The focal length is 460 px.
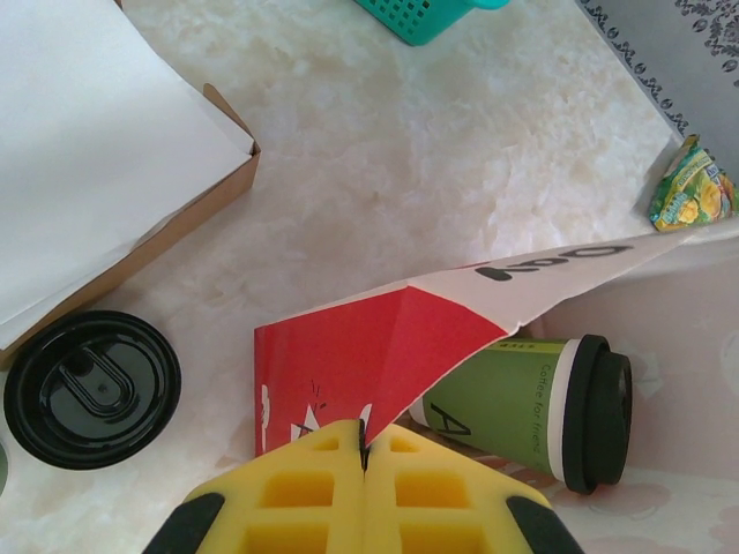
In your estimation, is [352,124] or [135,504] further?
[352,124]

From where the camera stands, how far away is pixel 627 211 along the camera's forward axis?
485 millimetres

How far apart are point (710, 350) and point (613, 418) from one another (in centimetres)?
6.2

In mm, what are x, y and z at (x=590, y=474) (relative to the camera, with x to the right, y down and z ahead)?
(116, 99, 229)

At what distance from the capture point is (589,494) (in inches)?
9.10

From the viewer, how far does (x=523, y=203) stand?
0.441 meters

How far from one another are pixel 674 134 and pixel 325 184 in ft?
1.473

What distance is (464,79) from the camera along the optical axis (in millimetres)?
450

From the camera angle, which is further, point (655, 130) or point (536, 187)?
point (655, 130)

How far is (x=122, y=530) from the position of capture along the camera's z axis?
10.99 inches

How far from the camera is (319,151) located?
1.245 feet

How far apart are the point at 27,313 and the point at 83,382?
0.174 feet

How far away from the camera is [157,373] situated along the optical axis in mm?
280

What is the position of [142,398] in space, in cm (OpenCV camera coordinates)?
(-13.4, 7.2, 27.6)

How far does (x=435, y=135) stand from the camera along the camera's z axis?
42.3cm

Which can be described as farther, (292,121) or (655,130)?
(655,130)

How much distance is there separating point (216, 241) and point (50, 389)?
0.140 m

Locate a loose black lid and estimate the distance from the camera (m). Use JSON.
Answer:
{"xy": [92, 387], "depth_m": 0.269}
